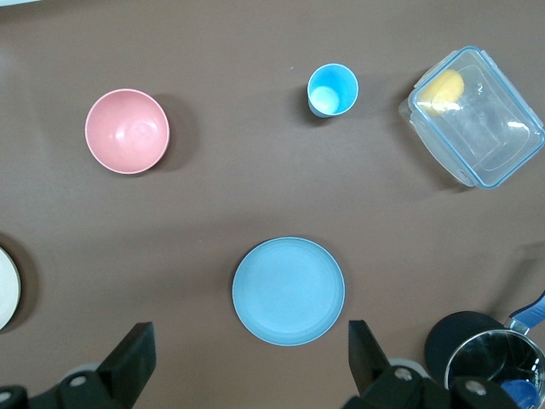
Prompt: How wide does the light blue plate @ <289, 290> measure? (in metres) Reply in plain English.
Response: Measured across, the light blue plate @ <289, 290> comes to 0.204 metres.

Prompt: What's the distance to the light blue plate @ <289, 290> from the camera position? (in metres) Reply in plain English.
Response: From the lens, the light blue plate @ <289, 290> is about 0.601 metres away.

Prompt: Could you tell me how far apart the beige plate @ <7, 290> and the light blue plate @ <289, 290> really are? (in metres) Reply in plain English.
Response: The beige plate @ <7, 290> and the light blue plate @ <289, 290> sit about 0.504 metres from each other.

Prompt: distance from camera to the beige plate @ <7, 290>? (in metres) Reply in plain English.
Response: The picture puts the beige plate @ <7, 290> at a depth of 0.582 metres.

